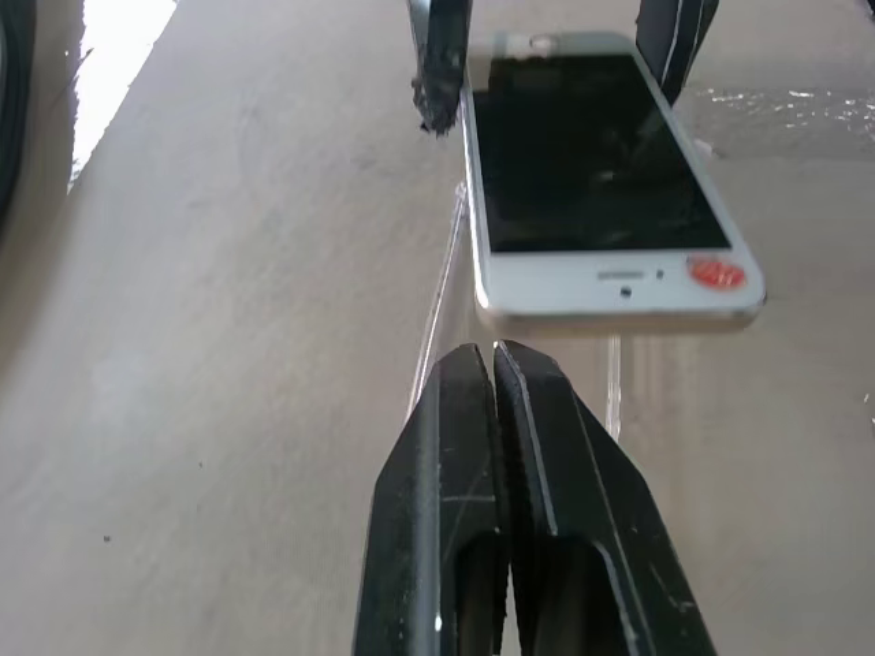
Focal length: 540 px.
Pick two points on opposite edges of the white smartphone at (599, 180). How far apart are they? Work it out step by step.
Physical size ≈ 6.0 cm
Opposite edges: (467, 185), (707, 177)
Size in pixels = sqrt((707 - 467)^2 + (185 - 177)^2) = 240 px
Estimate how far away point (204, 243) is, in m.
0.205
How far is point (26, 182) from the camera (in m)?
0.225
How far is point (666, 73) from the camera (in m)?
0.159
